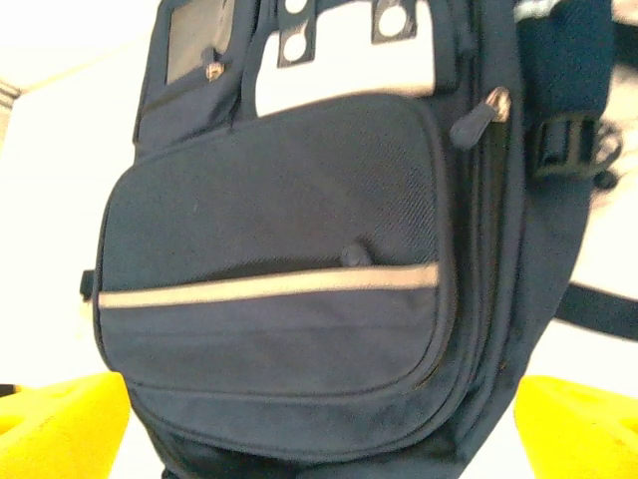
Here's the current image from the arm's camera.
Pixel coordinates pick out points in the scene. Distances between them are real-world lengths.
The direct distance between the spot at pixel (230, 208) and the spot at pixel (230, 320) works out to 6.6 cm.
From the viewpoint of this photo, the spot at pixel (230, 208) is 23.4 cm away.
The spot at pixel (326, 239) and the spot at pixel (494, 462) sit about 15.6 cm from each other.
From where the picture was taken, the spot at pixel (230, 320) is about 21.8 cm away.
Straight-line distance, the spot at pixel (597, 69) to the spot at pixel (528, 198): 7.6 cm.
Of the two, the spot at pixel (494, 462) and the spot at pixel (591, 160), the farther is the spot at pixel (494, 462).
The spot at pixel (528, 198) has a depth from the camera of 19.6 cm.
